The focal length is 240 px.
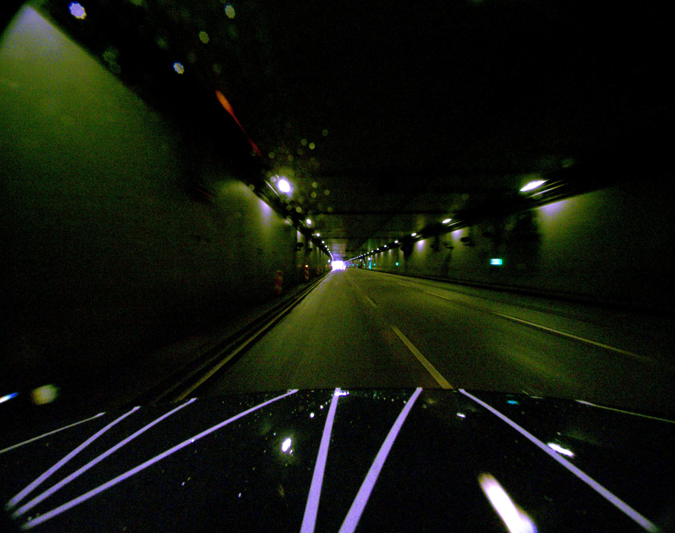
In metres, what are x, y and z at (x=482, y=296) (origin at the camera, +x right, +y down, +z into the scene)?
(6.56, 1.37, 10.86)

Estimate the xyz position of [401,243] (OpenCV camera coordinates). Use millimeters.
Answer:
(9633, -3439, 36698)

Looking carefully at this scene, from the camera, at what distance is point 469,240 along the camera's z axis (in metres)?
17.2

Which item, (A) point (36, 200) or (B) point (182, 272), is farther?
(B) point (182, 272)

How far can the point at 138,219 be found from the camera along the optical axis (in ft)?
12.7

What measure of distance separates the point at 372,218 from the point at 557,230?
10955 mm

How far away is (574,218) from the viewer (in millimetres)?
9499

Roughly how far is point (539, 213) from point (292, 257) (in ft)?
44.3

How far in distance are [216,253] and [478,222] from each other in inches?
640

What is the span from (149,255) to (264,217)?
654 cm

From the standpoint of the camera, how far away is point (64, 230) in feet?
9.24

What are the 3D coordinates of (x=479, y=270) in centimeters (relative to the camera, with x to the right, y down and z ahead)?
(944, 25, 1603)

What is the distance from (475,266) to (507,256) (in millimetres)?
3253

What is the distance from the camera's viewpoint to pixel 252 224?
8.79 m

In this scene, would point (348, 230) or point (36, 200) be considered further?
point (348, 230)

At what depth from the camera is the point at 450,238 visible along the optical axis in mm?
20148

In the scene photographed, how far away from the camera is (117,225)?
11.5 ft

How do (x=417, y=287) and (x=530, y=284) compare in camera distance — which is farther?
(x=417, y=287)

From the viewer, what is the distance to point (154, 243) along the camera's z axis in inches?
165

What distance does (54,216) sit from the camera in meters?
2.74

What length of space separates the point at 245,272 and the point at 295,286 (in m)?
8.77

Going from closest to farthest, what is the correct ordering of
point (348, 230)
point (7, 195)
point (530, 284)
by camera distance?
point (7, 195)
point (530, 284)
point (348, 230)

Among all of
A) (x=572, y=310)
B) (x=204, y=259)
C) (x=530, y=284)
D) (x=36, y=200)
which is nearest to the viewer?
(x=36, y=200)
